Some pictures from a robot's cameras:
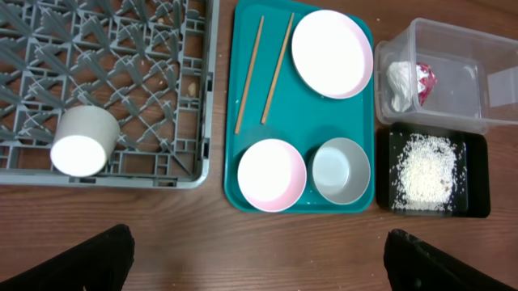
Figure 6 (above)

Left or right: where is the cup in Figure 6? left
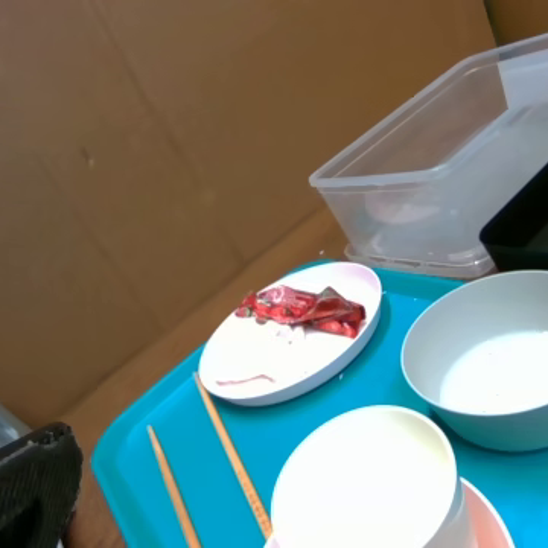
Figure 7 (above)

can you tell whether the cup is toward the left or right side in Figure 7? right
